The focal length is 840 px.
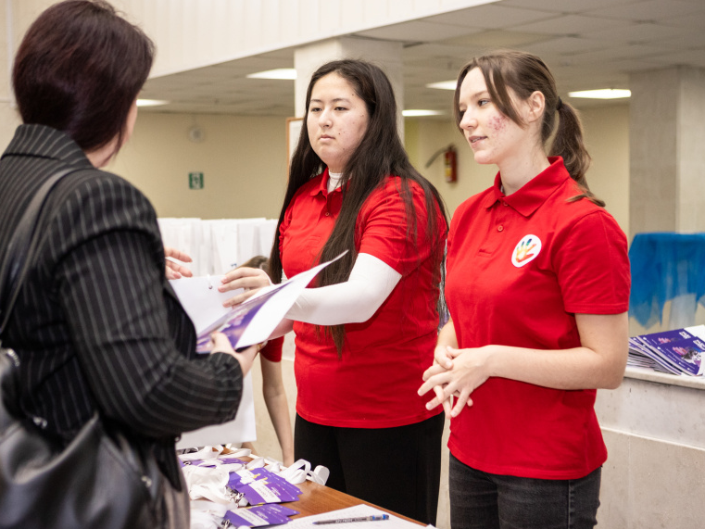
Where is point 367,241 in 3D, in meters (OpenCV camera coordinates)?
(0.03, -0.05, 1.91)

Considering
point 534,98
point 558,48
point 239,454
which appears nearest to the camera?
point 534,98

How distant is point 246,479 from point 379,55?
5815mm

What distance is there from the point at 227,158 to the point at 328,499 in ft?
42.4

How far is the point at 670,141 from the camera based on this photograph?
9.39 meters

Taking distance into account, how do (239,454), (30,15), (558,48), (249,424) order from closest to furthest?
(249,424) → (239,454) → (558,48) → (30,15)

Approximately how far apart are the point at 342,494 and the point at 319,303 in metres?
0.46

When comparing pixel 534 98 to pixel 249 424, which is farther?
pixel 534 98

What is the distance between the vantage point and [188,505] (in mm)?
1149

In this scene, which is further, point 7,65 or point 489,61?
point 7,65

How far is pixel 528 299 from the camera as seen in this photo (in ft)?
5.38

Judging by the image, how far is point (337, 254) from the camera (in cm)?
201

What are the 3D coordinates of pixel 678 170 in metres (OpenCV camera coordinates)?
(3.62, -1.05, 9.37)

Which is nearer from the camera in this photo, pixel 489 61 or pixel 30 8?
pixel 489 61

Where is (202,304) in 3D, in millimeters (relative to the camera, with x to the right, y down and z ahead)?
(-258, 69, 1439)

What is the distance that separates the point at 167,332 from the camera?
102 cm

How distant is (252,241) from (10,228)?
173 inches

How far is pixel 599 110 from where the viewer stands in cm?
1386

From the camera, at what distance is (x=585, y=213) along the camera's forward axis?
5.28 ft

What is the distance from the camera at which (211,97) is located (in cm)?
1152

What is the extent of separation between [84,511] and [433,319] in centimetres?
138

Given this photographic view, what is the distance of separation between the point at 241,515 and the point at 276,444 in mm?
2921

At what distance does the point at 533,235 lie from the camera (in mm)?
1654
